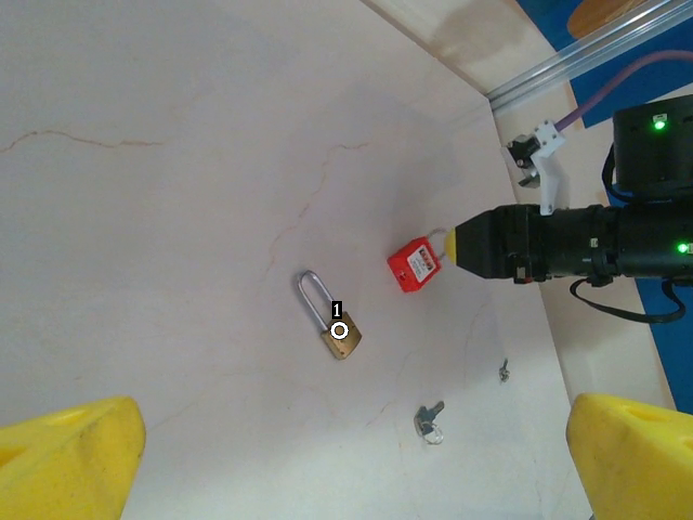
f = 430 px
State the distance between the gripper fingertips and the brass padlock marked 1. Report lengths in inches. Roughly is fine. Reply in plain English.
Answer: From the end effector fingertips to the brass padlock marked 1 it is 9 inches.
